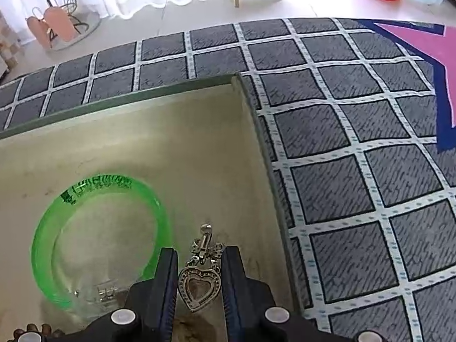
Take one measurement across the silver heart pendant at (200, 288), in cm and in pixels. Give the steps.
Actual size: about 1.8 cm
Edge pixels: (183, 268), (211, 301)
Size in pixels = sqrt((211 - 183)^2 + (301 - 268)^2) = 43 px
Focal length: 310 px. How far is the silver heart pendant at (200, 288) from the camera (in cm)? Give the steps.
Distance from the camera = focal length * actual size / size in pixels = 310 * 1.8 / 43 = 13.0 cm
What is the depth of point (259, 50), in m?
0.215
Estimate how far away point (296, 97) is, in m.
0.183
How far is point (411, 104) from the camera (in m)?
0.161
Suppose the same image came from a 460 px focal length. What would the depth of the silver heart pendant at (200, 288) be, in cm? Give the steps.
Distance from the camera = focal length * actual size / size in pixels = 460 * 1.8 / 43 = 19.3 cm
